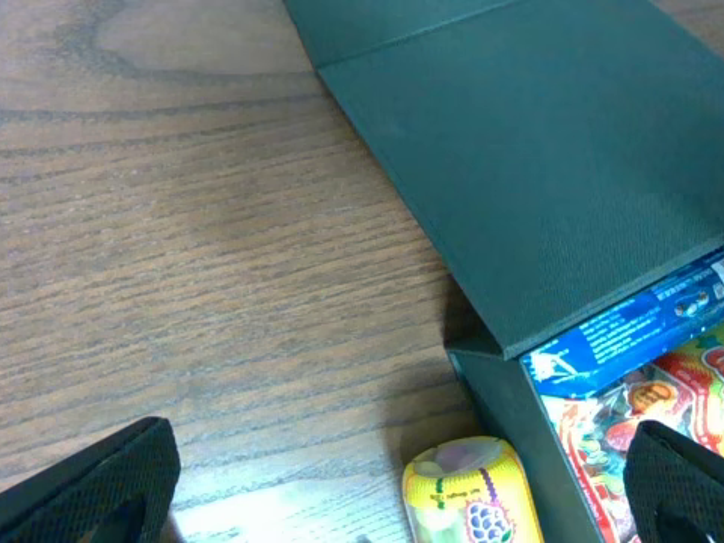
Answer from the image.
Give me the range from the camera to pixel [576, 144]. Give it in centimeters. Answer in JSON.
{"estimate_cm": 21.4}
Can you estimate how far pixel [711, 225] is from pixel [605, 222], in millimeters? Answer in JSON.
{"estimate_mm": 46}
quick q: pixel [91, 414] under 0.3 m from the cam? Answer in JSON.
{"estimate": true}
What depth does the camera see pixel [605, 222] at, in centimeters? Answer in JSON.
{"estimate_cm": 19.2}
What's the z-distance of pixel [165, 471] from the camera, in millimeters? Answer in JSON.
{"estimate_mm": 97}
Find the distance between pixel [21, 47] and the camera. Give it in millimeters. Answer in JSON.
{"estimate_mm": 247}
